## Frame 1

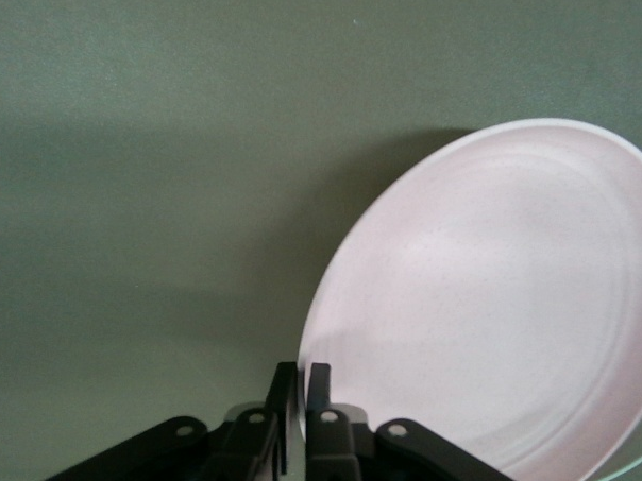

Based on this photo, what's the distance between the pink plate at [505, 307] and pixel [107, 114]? 0.210 meters
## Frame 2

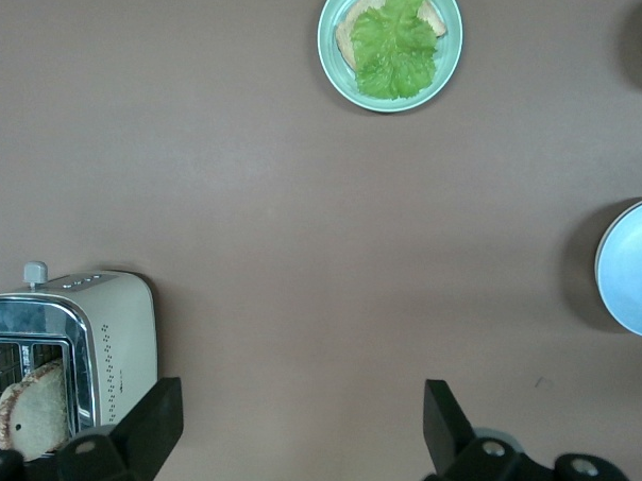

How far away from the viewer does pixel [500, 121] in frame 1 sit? 0.194 meters
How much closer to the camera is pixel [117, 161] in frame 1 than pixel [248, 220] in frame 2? 0.420 meters
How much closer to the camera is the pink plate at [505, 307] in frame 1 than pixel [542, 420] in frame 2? 0.440 meters
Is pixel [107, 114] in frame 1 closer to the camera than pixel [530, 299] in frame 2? Yes
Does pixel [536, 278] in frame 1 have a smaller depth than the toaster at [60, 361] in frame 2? Yes
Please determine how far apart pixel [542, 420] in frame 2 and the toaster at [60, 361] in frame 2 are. 0.691 meters
